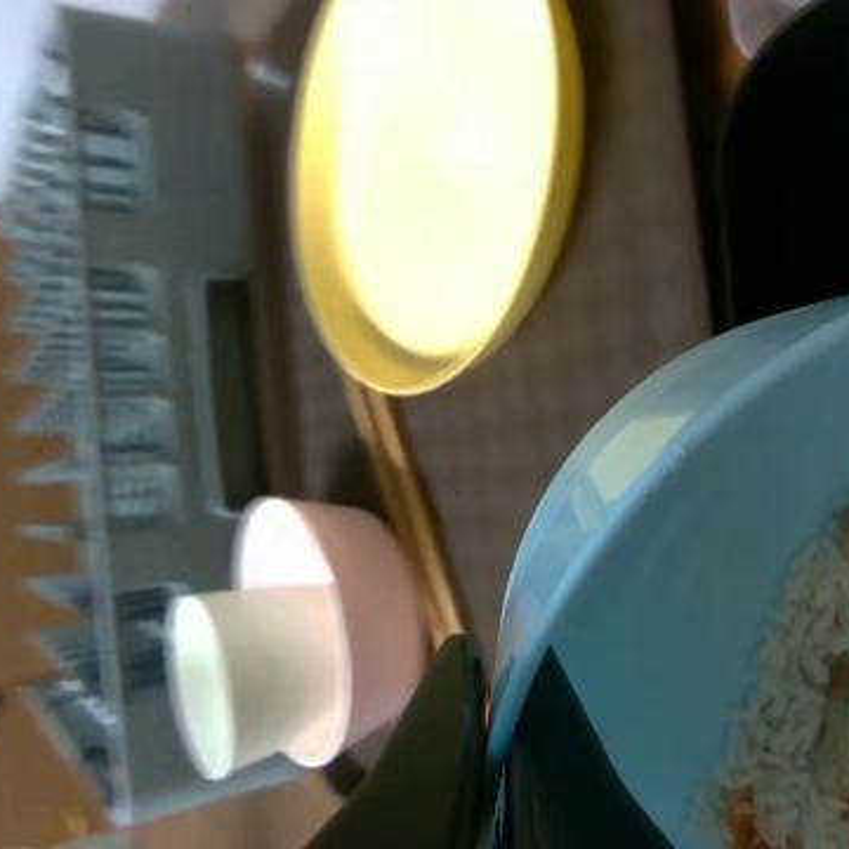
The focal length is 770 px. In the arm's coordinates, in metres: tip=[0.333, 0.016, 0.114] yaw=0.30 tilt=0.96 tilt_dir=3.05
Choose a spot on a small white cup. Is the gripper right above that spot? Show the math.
Small white cup: pixel (232, 685)
Spot straight below the gripper: (618, 655)
Gap right in the image ≈ -0.210 m
Gap up in the image ≈ -0.088 m
Image right, in the arm's axes = (cos(yaw), sin(yaw)) = (cos(0.30), sin(0.30)) = (0.955, 0.296)
Image up, in the arm's axes = (-sin(yaw), cos(yaw)) = (-0.296, 0.955)
Move = gap right × image right + gap up × image up = -0.210 × (0.955, 0.296) + (-0.088) × (-0.296, 0.955) = (-0.175, -0.146) m
New position = tip + move = (0.333, 0.016) + (-0.175, -0.146) = (0.158, -0.130) m
Distance to move = √((-0.175)² + (-0.146)²) = 0.228 m
Lined up (within 0.02 m)? 0.228 ≥ 0.02, so no
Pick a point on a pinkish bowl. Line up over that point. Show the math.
Pinkish bowl: pixel (380, 619)
Spot straight below the gripper: (618, 655)
Gap right in the image ≈ -0.196 m
Gap up in the image ≈ -0.069 m (measured in the arm's xy plane; from this camera angle, the point appears above the landing spot)
Image right, in the arm's axes = (cos(yaw), sin(yaw)) = (cos(0.30), sin(0.30)) = (0.955, 0.296)
Image up, in the arm's axes = (-sin(yaw), cos(yaw)) = (-0.296, 0.955)
Move = gap right × image right + gap up × image up = -0.196 × (0.955, 0.296) + (-0.069) × (-0.296, 0.955) = (-0.167, -0.124) m
New position = tip + move = (0.333, 0.016) + (-0.167, -0.124) = (0.166, -0.108) m
Distance to move = √((-0.167)² + (-0.124)²) = 0.208 m
Lined up before moving (within 0.02 m)? 0.208 ≥ 0.02, so no
